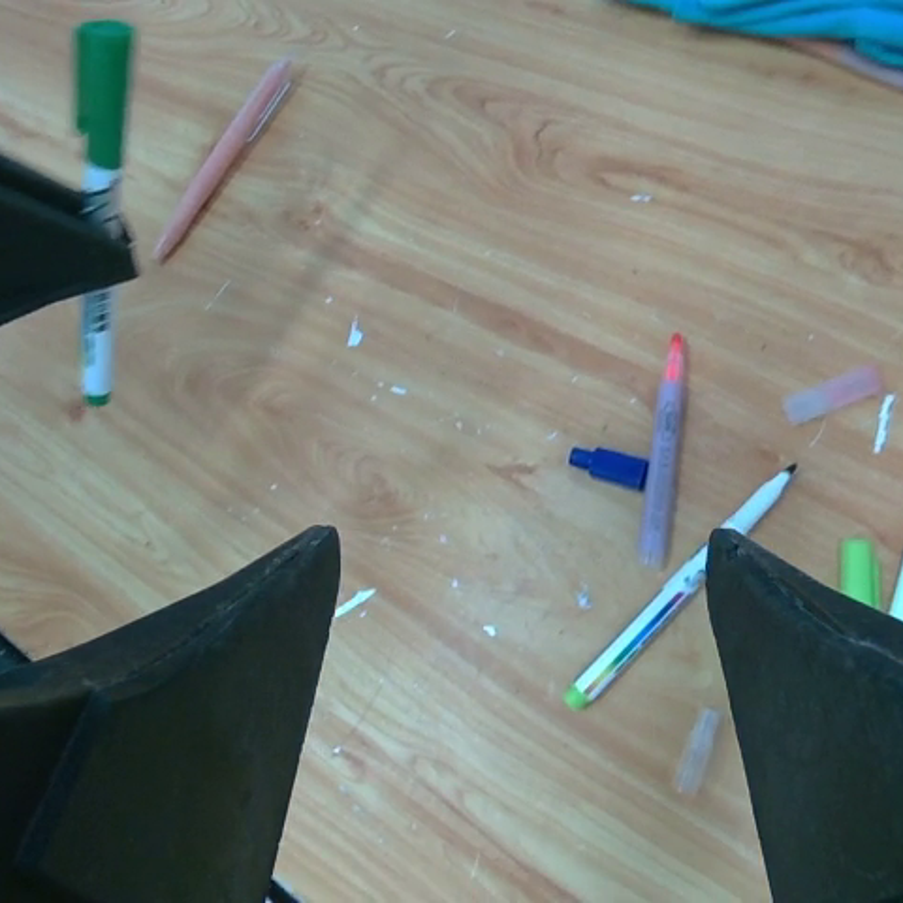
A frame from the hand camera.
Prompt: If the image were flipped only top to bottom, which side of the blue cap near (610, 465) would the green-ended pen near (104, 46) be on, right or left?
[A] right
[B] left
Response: [B] left

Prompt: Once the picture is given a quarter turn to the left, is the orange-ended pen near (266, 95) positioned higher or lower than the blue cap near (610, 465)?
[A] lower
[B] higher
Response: [A] lower

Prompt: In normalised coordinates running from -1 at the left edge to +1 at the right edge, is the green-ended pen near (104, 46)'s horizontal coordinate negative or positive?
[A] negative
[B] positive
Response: [A] negative

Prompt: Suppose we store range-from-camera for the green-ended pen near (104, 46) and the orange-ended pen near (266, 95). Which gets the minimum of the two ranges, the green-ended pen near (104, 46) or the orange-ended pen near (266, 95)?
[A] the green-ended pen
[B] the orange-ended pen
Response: [A] the green-ended pen

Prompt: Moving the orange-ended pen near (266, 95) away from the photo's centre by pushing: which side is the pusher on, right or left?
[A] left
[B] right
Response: [B] right

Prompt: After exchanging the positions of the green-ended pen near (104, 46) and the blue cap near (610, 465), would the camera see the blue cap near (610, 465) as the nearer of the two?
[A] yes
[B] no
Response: [A] yes

